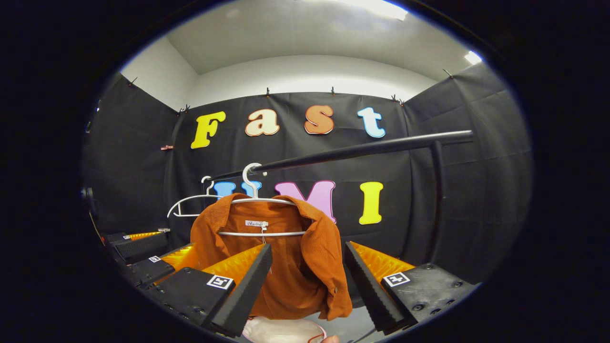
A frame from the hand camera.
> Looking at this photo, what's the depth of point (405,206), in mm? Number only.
712
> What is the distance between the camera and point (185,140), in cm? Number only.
75.8
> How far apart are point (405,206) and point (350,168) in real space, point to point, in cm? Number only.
40.9
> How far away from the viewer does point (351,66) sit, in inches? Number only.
44.3
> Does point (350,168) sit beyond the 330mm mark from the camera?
yes
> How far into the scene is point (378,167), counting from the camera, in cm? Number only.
76.4
